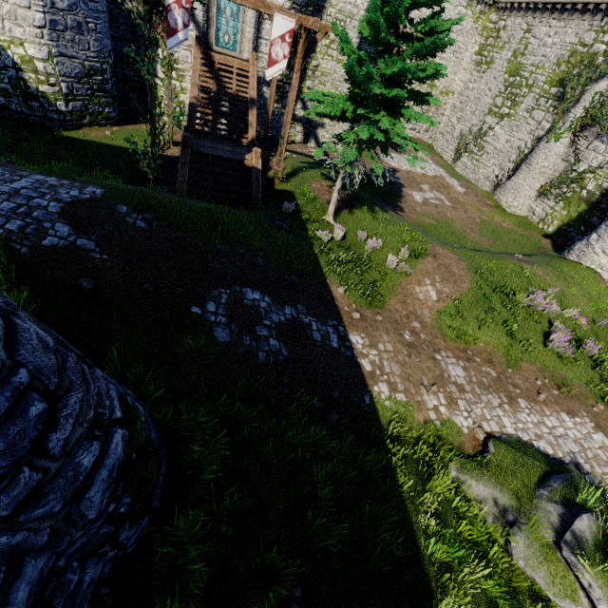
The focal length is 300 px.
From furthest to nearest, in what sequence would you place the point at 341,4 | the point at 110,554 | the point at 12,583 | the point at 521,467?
the point at 341,4 → the point at 521,467 → the point at 110,554 → the point at 12,583

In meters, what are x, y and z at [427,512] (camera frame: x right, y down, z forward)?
(2.73, 4.58, 6.68)

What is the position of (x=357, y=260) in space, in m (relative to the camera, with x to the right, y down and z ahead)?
(2.39, -1.92, 13.52)

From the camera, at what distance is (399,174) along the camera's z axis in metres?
25.9

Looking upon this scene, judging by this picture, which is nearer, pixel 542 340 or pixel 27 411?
pixel 27 411

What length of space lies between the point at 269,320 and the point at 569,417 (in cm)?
1116

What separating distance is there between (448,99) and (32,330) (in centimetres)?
4377

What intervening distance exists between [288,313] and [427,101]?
1087 centimetres

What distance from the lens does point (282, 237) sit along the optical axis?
11258 mm

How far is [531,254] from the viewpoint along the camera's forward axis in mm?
20094

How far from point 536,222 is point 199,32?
27840 mm

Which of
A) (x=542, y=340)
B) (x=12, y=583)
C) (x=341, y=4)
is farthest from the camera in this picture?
(x=341, y=4)

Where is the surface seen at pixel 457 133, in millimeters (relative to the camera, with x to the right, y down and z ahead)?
(16907, -18791, 33500)

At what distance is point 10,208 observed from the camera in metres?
6.53

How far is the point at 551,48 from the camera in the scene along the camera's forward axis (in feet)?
80.4

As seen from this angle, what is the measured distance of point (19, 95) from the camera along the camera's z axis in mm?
15938

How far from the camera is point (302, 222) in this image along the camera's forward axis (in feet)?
45.3

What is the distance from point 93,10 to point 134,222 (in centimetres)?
1631

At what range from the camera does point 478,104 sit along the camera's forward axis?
31.1 meters

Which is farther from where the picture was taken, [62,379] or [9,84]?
[9,84]

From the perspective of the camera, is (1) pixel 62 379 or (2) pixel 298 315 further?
(2) pixel 298 315

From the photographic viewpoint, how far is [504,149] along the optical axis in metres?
28.0

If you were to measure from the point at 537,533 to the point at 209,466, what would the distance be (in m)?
7.30
